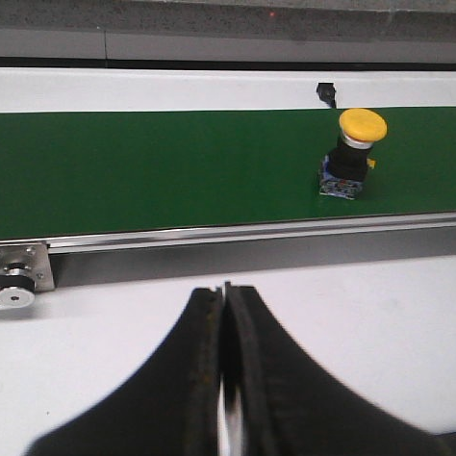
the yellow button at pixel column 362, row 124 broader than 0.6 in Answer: Yes
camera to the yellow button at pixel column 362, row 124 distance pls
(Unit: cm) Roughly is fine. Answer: Around 38 cm.
